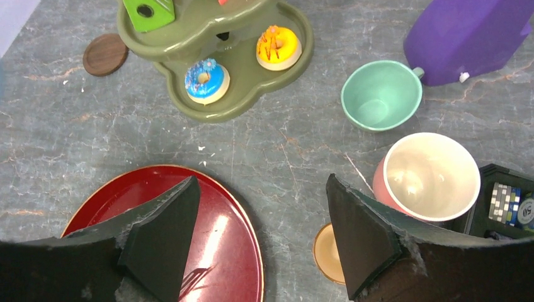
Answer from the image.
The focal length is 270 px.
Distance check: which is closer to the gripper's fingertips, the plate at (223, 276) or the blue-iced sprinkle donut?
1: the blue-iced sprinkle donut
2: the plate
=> 2
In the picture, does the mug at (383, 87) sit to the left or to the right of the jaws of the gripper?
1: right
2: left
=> 1
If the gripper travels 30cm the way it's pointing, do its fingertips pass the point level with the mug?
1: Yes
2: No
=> 1
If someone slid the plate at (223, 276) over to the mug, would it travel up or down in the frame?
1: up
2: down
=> 1
